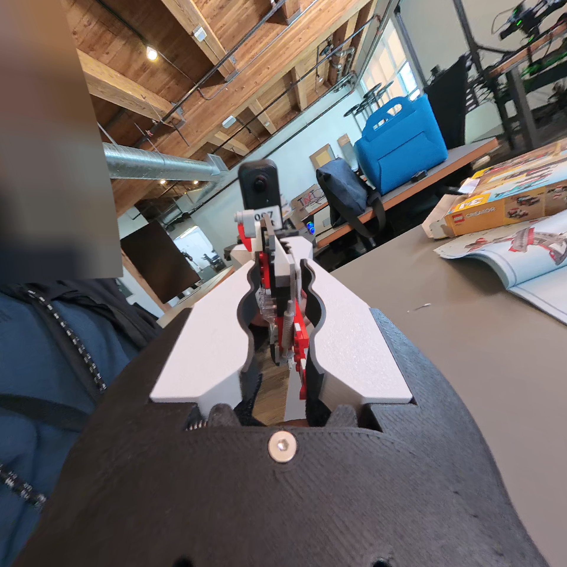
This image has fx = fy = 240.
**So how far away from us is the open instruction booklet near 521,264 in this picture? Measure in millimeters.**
246 millimeters

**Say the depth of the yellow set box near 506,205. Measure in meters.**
0.350 meters

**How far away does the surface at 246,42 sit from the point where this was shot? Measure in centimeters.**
380.0 centimeters

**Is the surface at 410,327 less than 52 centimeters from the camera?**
yes

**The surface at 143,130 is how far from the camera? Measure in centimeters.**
406.3 centimeters

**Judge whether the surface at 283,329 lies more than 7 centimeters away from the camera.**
yes

